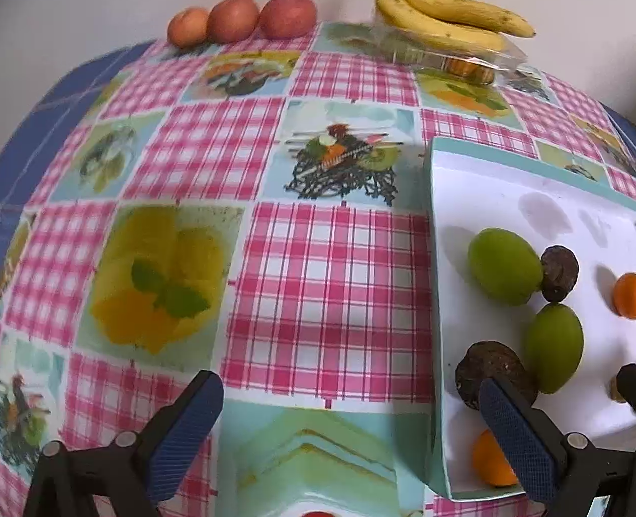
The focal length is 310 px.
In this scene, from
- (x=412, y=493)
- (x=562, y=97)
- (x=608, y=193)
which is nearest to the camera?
(x=412, y=493)

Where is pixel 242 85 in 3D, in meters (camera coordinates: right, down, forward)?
(-0.082, -0.180, 0.280)

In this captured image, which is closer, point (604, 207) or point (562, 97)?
point (604, 207)

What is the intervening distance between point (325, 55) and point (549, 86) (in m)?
0.35

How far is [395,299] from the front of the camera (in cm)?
17.8

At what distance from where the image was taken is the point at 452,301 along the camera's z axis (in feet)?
0.57

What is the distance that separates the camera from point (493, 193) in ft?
0.70

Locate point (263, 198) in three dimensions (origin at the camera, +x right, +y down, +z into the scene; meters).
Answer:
(-0.039, -0.043, 0.214)

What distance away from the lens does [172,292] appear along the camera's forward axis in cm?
18.2

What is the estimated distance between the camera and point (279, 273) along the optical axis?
7.39 inches

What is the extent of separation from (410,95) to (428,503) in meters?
0.33

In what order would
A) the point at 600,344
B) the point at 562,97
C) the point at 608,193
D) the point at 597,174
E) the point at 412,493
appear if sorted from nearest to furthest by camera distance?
the point at 412,493 < the point at 600,344 < the point at 608,193 < the point at 597,174 < the point at 562,97

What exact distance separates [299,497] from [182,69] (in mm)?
443

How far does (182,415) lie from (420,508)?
0.14m

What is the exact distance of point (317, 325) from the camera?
0.17 meters

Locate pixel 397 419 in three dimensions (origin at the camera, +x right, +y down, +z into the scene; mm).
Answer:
(41, 86, 146)

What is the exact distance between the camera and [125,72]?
335 mm

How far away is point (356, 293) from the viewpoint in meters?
0.18

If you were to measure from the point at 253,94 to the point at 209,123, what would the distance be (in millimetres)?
53

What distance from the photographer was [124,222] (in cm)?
20.9

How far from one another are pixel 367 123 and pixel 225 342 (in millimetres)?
208

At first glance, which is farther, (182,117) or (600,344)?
(182,117)

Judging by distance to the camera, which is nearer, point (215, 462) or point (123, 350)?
point (215, 462)
